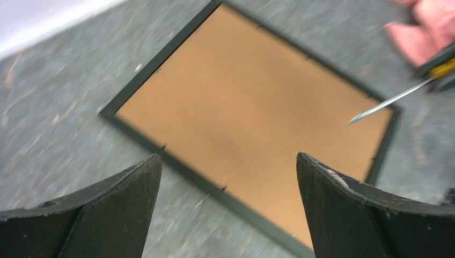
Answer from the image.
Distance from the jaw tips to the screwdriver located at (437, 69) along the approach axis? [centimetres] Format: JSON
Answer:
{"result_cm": 10.5}
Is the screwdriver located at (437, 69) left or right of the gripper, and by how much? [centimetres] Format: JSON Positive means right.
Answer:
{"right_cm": 20.3}
